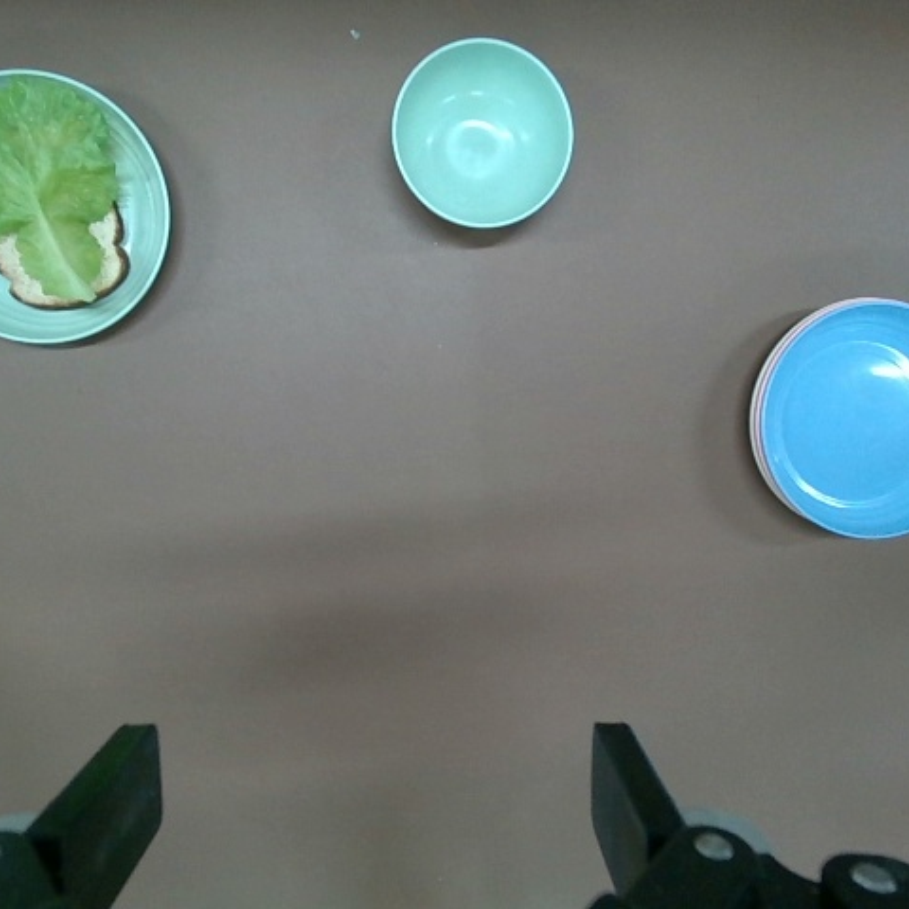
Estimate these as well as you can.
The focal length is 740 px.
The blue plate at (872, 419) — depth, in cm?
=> 63.3
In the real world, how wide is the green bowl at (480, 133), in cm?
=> 13.6
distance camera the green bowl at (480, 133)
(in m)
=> 0.576
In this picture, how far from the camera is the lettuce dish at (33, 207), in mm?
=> 545
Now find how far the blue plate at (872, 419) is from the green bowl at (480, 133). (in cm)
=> 41.4
